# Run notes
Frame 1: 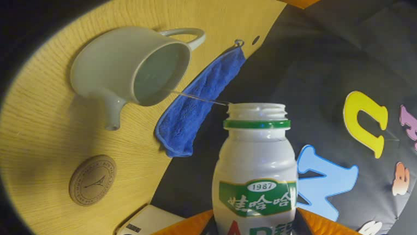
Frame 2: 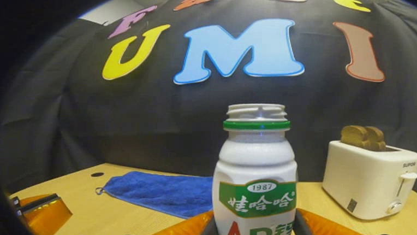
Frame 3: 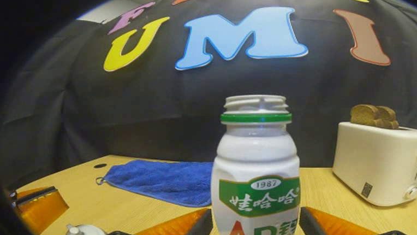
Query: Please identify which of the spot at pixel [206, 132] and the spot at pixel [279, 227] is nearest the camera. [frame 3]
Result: the spot at pixel [279, 227]
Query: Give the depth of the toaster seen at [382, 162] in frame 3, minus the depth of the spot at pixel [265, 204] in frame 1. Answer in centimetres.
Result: 5.3 centimetres
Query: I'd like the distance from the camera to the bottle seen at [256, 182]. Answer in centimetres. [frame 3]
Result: 8.0 centimetres
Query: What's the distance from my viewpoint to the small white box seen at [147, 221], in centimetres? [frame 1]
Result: 32.1 centimetres
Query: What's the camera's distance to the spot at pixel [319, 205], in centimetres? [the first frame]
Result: 40.1 centimetres
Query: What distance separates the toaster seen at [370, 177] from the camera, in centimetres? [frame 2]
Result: 15.0 centimetres
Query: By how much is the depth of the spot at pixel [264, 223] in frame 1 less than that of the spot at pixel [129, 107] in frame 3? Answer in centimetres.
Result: 49.8 centimetres
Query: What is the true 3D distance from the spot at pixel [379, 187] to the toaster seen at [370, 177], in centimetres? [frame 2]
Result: 3.0 centimetres
